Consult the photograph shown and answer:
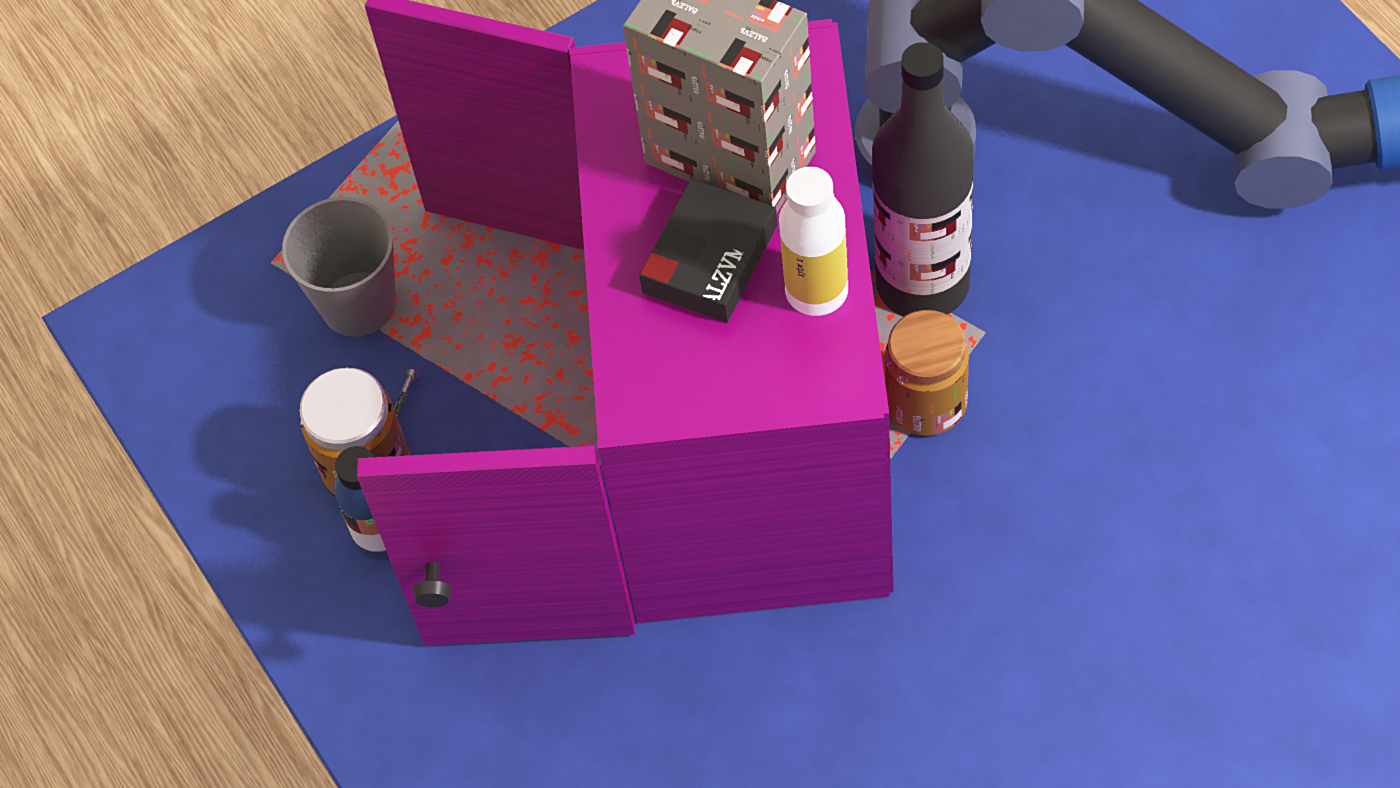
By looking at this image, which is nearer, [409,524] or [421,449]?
[409,524]

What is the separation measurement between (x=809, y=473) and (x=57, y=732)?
1452 mm

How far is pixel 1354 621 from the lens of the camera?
2021mm

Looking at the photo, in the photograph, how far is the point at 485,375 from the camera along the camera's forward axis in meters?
2.176

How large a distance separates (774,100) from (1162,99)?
0.434 metres

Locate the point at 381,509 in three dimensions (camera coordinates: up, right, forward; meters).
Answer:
(-0.079, -0.219, 1.861)

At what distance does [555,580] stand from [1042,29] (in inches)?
21.58

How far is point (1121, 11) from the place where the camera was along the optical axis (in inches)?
80.46

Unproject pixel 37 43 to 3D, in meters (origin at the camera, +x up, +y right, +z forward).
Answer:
(0.454, -0.859, 3.515)

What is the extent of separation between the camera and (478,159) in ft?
7.058

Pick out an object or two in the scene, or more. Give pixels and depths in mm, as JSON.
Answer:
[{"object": "bottle", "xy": [922, 194], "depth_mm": 2011}, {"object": "jar", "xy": [348, 419], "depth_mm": 2045}]

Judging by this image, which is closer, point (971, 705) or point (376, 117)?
point (971, 705)

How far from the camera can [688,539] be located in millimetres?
1944

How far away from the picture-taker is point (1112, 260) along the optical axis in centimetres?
218.8

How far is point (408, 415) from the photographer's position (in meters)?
2.166

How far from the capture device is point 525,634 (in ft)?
6.721

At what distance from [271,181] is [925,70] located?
5.306 ft

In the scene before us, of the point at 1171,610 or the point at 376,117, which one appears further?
the point at 376,117
